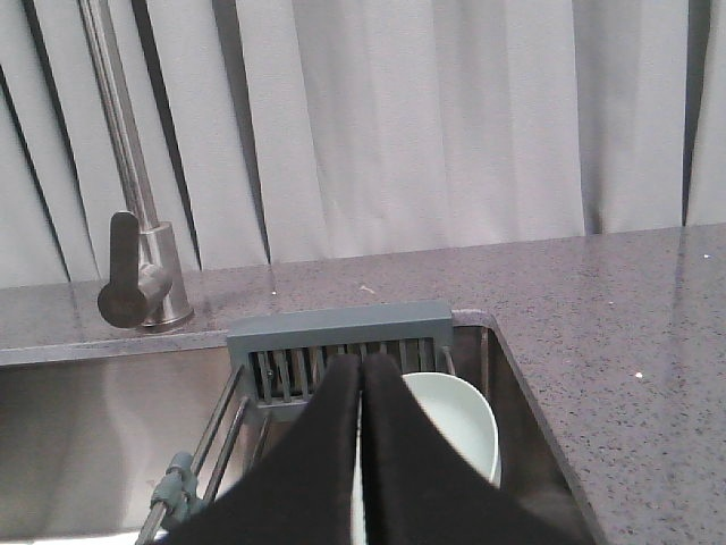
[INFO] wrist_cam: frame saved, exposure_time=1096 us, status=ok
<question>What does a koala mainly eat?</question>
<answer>Eucalyptus leaves</answer>
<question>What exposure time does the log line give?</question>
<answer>The log line gives an exposure time of 1096 us.</answer>
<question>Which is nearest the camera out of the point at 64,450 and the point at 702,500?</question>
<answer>point at 702,500</answer>
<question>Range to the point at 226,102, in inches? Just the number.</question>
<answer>23.5</answer>
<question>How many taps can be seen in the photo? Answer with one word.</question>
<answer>One</answer>
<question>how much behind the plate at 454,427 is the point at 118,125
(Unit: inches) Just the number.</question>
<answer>4.8</answer>
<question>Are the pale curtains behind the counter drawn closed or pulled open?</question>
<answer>Drawn closed</answer>
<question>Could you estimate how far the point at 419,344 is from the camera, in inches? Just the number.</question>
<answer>18.7</answer>
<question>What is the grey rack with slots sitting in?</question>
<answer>The grey slotted rack is in the sink.</answer>
